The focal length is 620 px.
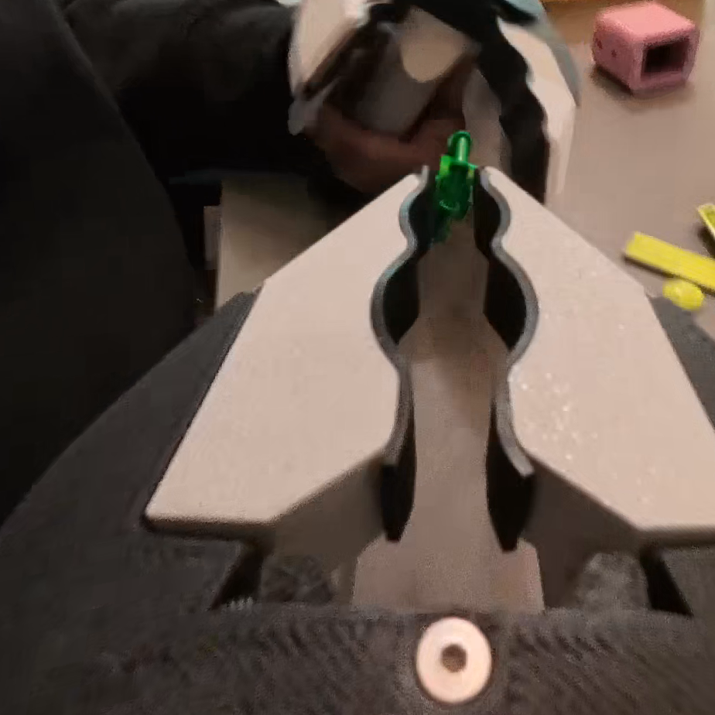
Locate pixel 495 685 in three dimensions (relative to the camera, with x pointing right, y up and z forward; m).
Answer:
(0.012, -0.025, 0.054)

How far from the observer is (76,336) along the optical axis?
237 millimetres

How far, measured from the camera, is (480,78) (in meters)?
0.22

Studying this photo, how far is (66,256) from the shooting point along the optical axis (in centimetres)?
24.7

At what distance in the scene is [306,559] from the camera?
0.218 ft

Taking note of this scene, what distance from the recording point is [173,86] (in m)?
0.32

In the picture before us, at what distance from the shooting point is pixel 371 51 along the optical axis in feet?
0.77

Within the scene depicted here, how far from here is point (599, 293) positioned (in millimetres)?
90

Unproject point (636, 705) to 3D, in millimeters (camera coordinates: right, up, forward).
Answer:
(22, -26, 51)

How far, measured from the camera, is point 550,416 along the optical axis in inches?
2.97

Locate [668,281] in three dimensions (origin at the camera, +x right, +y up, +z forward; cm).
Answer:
(12.9, 3.2, 23.9)

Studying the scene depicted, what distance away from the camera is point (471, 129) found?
218mm
